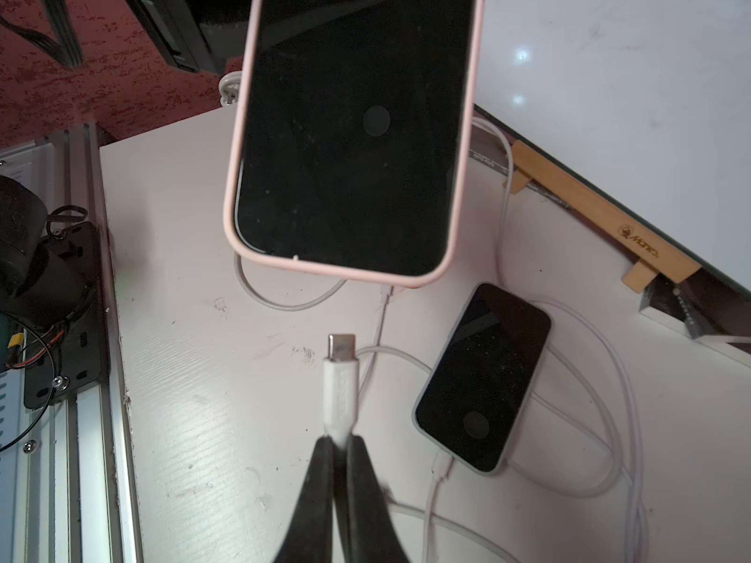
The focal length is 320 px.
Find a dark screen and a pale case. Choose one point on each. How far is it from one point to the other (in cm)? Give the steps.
Dark screen: pixel (344, 145), depth ≈ 9.4 cm
Pale case: pixel (484, 380), depth ≈ 28.0 cm
Difference in the image plane ≈ 17.8 cm
Depth difference = 28.0 - 9.4 = 18.6 cm
Distance = √(difference in the image plane² + depth difference²) = √(17.8² + 18.6²) = 25.7 cm
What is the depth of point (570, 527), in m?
0.238
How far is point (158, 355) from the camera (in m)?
0.318
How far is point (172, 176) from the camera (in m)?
0.439
